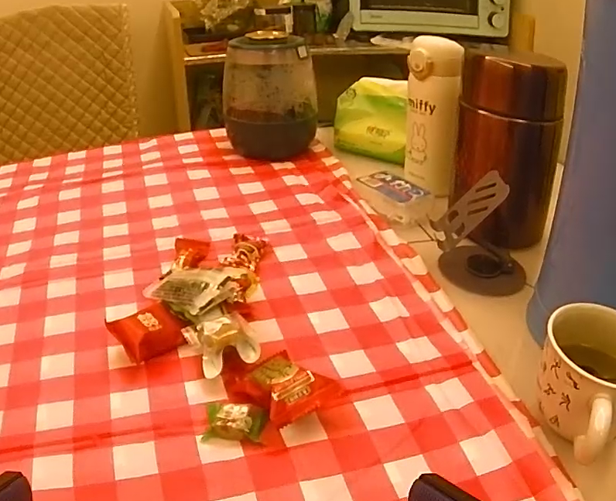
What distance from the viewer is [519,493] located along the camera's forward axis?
0.323 m

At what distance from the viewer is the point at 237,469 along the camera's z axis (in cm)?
33.7

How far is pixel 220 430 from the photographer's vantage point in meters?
0.356

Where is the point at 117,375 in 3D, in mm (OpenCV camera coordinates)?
(-142, 92, 410)

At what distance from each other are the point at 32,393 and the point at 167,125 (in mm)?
1329

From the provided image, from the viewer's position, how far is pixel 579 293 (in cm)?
41.4

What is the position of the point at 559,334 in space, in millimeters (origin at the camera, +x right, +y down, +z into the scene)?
(178, 52, 377)

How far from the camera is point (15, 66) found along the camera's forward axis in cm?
123.7

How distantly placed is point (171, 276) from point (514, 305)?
307mm

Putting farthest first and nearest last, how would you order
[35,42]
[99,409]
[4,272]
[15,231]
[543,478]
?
[35,42] > [15,231] > [4,272] > [99,409] > [543,478]

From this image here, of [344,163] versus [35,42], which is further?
[35,42]

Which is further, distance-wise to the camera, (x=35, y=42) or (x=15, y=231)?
(x=35, y=42)

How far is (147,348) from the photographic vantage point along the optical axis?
418 mm

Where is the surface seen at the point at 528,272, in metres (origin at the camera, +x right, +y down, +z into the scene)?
(0.222, 0.016, 0.553)

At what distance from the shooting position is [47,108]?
1.302m

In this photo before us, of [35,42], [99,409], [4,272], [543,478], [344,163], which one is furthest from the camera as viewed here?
[35,42]

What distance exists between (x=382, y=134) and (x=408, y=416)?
482 millimetres

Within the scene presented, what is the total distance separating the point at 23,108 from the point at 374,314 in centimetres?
116.9

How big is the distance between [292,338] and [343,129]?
0.431 metres

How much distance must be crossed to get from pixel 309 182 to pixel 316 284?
0.225m

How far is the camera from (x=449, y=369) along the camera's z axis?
1.385 ft

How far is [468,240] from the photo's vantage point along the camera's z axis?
603 millimetres

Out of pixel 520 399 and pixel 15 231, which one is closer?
pixel 520 399
